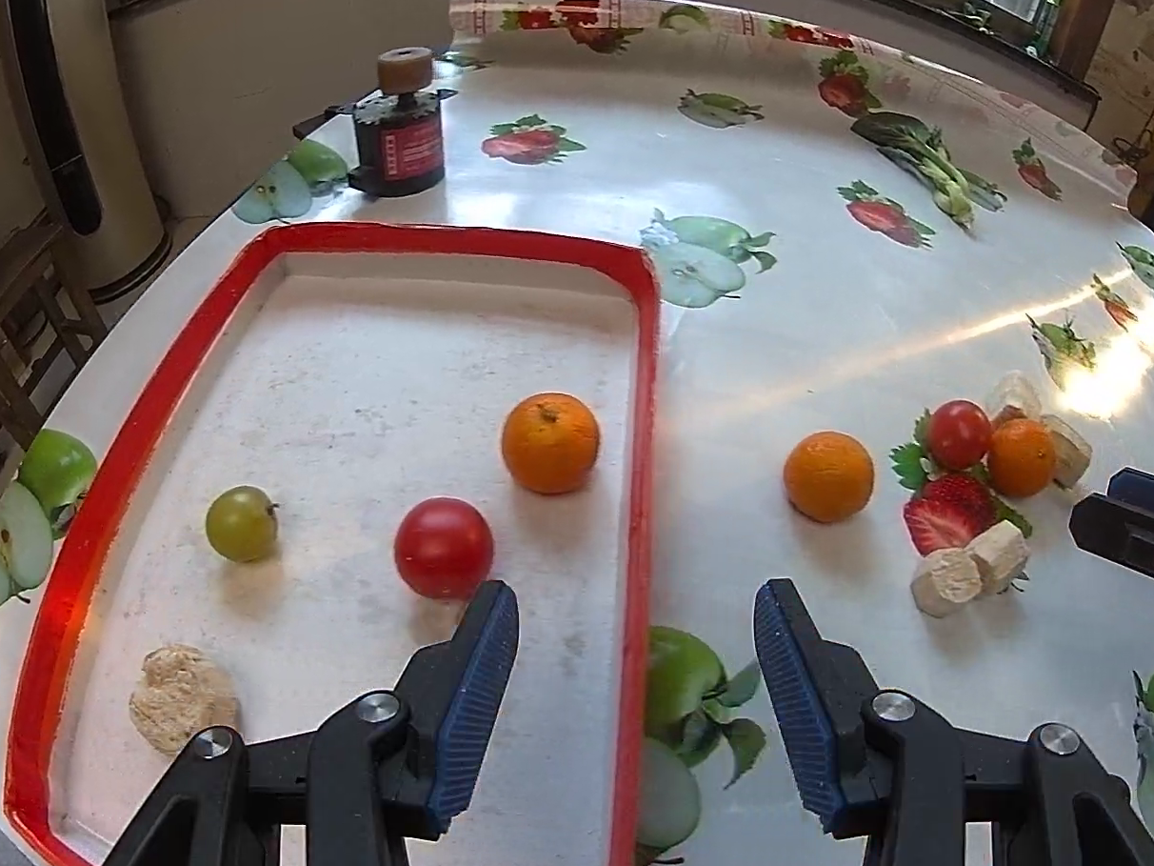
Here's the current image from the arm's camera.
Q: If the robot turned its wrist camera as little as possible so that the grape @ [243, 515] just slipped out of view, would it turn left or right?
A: Right
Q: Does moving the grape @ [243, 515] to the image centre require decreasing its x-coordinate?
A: No
